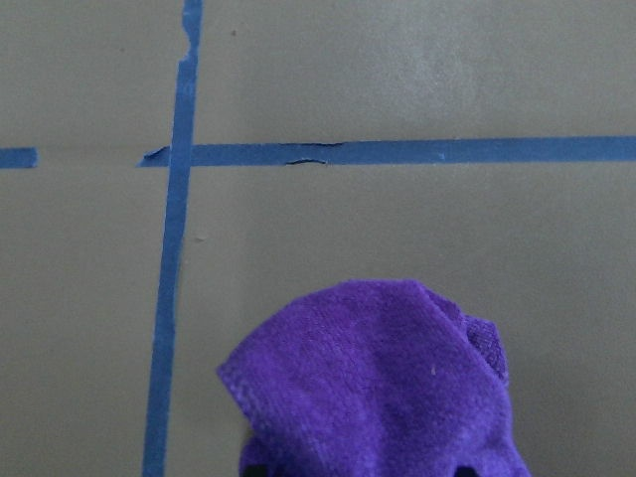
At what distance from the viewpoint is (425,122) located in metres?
0.191

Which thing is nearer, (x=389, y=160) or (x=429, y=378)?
(x=429, y=378)

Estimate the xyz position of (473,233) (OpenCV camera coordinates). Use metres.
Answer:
(0.061, -0.002, 0.181)

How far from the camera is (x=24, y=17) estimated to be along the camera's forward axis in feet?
0.756

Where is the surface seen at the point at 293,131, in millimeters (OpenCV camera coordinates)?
(-11, -46, 199)

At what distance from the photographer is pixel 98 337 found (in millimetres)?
199

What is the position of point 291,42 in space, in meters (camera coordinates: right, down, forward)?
(-0.012, -0.087, 0.206)

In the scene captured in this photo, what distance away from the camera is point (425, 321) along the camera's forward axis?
15.2 cm

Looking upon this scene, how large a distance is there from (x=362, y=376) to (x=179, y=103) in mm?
145

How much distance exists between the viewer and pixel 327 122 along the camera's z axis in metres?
0.197

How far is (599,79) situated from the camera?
18.3 centimetres

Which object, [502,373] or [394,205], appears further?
[394,205]

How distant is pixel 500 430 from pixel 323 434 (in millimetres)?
56

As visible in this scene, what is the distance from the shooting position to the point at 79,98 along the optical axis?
0.716 ft

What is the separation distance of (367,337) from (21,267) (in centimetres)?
16.3

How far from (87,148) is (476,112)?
6.85 inches

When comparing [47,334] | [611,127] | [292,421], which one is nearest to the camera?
[292,421]

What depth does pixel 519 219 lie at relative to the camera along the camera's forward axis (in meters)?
0.179

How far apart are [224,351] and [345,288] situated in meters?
0.062

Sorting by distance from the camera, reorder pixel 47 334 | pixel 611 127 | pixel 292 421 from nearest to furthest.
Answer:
pixel 292 421 < pixel 611 127 < pixel 47 334

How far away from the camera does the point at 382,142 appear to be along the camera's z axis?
0.192 m

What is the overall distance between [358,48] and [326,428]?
6.07 inches

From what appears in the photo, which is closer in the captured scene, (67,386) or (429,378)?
(429,378)
